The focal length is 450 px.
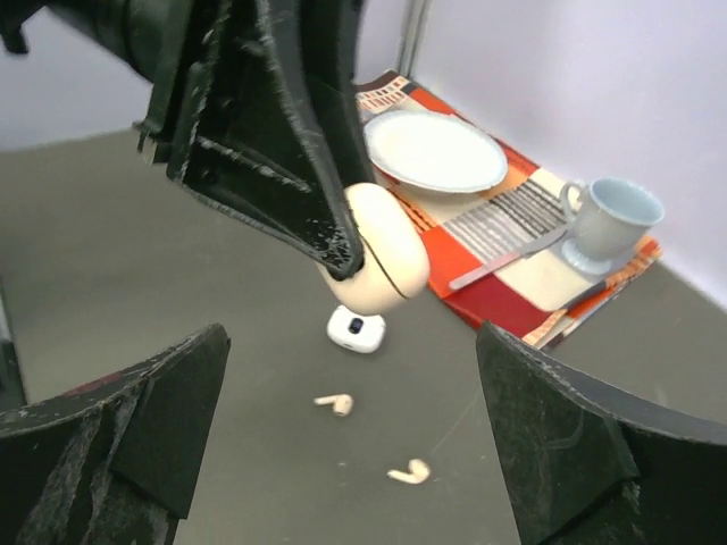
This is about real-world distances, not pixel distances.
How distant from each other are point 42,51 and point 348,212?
59.5 cm

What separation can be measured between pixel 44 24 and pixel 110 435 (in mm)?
651

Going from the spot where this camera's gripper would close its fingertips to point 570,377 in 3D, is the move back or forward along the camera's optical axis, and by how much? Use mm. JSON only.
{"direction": "back", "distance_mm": 50}

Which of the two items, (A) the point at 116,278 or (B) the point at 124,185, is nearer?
(A) the point at 116,278

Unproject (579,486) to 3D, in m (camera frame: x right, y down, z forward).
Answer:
(0.041, 0.040, 0.083)

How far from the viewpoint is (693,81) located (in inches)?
20.76

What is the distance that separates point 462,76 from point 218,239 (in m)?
0.56

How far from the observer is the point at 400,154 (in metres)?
0.65

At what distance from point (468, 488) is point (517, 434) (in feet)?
0.93

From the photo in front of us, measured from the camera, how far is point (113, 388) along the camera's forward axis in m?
0.09

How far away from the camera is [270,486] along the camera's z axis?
340 millimetres

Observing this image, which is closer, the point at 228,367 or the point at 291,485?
the point at 291,485

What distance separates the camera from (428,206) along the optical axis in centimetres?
59.6

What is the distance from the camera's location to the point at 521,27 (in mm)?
679

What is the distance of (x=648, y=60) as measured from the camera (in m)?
0.56

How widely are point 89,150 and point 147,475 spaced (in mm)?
614

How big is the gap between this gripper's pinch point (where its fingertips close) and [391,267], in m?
0.04

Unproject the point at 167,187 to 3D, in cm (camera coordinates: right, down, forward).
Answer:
(-24.4, -11.0, 55.2)

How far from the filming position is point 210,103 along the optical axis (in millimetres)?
166

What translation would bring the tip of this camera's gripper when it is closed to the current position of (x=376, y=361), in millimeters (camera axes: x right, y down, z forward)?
(16, 62, 279)

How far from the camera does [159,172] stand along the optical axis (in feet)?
1.87

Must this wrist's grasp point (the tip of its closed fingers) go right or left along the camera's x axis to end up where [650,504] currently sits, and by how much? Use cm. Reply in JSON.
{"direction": "right", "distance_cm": 4.5}

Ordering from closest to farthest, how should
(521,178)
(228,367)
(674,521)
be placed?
1. (674,521)
2. (228,367)
3. (521,178)

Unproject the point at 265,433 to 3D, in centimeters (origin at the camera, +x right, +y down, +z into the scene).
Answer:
(-8.1, 13.0, 36.7)

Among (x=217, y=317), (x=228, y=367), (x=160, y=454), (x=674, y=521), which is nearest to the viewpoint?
(x=674, y=521)

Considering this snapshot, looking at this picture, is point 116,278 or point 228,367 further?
point 116,278

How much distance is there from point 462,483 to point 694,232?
1.558 ft
